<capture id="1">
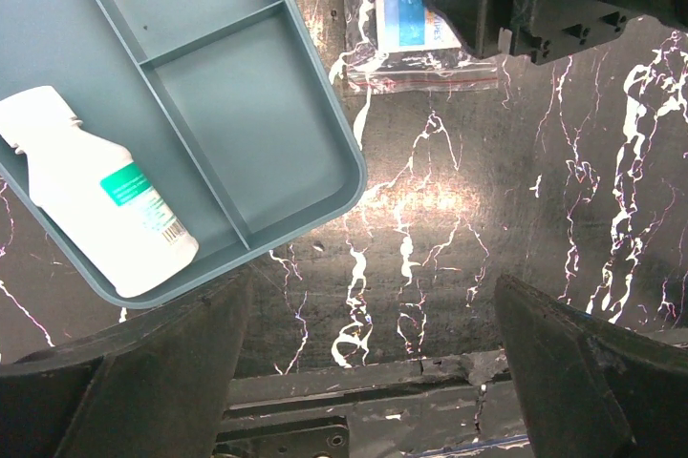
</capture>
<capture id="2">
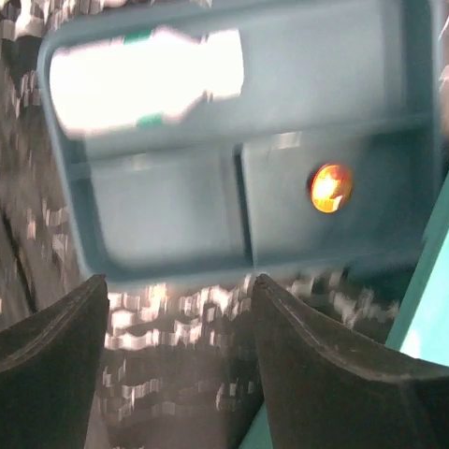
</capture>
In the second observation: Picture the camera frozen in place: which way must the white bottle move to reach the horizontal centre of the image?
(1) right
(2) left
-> 1
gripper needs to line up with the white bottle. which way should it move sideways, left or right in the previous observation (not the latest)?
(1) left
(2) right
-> 1
